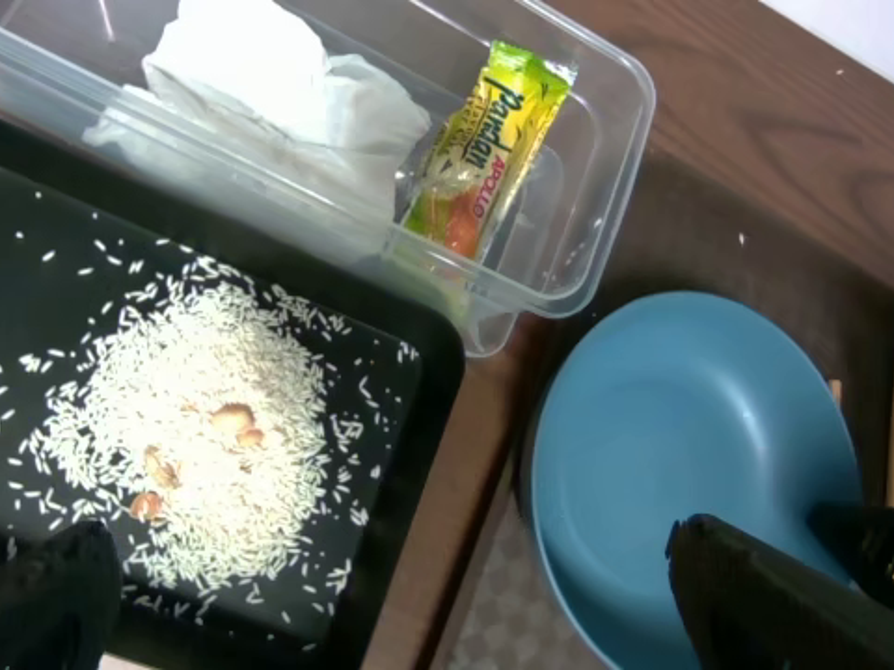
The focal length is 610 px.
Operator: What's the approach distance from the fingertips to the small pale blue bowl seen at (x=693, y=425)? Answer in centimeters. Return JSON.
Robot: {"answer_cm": 23.2}
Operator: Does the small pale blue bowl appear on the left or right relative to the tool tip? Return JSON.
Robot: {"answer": "right"}
